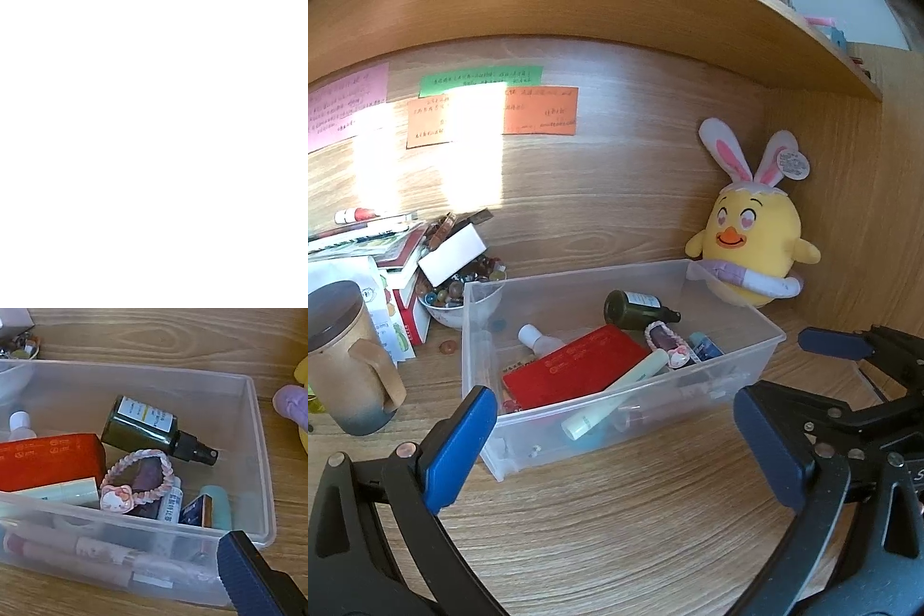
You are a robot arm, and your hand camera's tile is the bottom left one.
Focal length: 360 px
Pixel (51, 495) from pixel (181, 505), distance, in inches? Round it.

About 4 in apart.

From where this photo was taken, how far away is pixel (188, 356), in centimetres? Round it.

Around 37 cm.

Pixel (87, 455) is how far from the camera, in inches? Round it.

Approximately 10 in.

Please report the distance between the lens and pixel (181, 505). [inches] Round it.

It's about 10 in away.

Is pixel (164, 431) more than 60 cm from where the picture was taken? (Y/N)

N.

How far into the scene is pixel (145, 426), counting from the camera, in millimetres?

Approximately 267 mm.

